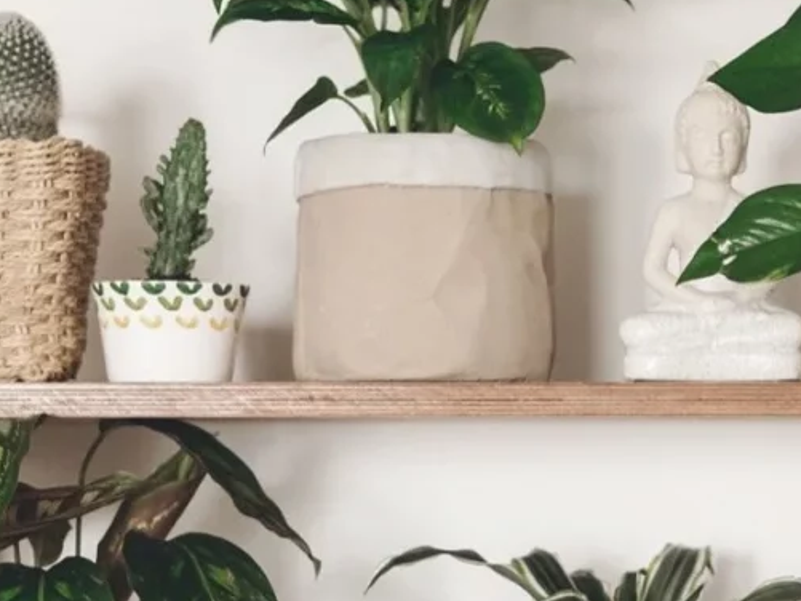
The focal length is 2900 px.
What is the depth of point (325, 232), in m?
1.708
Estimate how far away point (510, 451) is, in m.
1.876
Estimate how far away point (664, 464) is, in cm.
187.3
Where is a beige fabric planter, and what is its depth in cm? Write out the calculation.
Location: (422, 259)
Endpoints: (301, 234), (550, 285)
Apparent size = sqrt((550 - 301)^2 + (285 - 234)^2) = 254 px
Real size ≈ 14.8 cm
Depth = focal length * real size / apparent size = 2900 * 14.8 / 254 = 169.0 cm
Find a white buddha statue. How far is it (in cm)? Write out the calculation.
Location: (713, 301)
Endpoints: (710, 64), (710, 378)
Apparent size = 378 - 64 = 314 px
Real size ≈ 18.5 cm
Depth = focal length * real size / apparent size = 2900 * 18.5 / 314 = 170.9 cm
